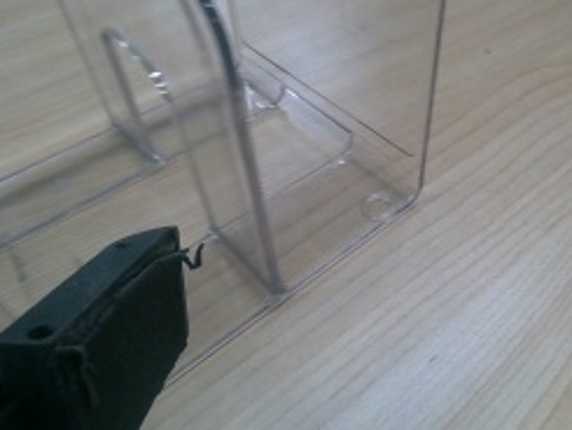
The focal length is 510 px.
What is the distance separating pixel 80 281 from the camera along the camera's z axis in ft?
0.252

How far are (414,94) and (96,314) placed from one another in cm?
14.7

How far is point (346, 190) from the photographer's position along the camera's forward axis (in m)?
0.231

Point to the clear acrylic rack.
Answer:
(239, 115)

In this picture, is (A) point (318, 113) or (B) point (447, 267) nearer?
(B) point (447, 267)

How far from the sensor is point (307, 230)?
0.218 meters

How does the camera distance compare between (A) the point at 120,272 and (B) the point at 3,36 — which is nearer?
(A) the point at 120,272

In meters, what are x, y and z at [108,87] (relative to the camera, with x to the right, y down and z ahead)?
(-0.080, -0.058, 0.242)

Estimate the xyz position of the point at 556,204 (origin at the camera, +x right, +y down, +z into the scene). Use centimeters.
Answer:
(12.2, -0.5, 21.4)

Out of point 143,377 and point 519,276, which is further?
point 519,276

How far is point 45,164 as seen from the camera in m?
0.261

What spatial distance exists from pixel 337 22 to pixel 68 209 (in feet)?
0.474

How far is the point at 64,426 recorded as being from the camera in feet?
0.211

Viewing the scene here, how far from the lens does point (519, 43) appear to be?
30.2 centimetres

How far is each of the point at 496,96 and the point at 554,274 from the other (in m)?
0.119

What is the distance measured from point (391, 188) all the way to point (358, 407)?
10.3cm

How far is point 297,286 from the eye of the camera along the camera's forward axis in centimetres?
20.0

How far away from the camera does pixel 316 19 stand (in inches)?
8.56
